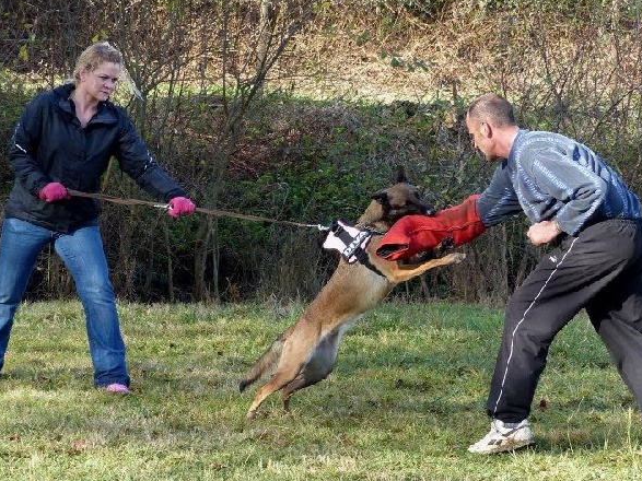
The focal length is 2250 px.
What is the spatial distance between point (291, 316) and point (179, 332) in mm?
1668

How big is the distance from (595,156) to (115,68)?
12.2 ft

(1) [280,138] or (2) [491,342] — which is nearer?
(2) [491,342]

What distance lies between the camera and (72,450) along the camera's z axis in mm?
11909

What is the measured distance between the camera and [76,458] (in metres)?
11.6

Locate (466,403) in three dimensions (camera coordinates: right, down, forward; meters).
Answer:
(0.94, 1.06, 14.55)

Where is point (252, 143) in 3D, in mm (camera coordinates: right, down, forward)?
(-820, -1153, 26790)

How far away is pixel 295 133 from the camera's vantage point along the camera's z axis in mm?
27530

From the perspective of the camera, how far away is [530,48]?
24.0 meters

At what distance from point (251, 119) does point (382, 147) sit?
1992mm

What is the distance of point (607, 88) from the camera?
2348cm

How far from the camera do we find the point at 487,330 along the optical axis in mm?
19177

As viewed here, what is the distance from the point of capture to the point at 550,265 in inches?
442

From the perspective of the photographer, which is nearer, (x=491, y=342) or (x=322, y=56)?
(x=491, y=342)

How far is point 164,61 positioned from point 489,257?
4080mm

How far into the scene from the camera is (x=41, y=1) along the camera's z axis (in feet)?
80.6

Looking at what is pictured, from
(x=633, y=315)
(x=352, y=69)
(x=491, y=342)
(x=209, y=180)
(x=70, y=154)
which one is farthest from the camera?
(x=352, y=69)

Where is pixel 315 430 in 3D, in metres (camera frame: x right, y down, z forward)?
(-0.03, 1.10, 12.99)

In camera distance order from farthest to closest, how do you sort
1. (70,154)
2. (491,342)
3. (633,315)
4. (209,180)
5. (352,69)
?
1. (352,69)
2. (209,180)
3. (491,342)
4. (70,154)
5. (633,315)

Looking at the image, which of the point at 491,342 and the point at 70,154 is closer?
the point at 70,154

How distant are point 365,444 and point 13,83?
13.0m

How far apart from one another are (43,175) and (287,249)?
36.9ft

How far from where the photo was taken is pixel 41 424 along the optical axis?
12.9 meters
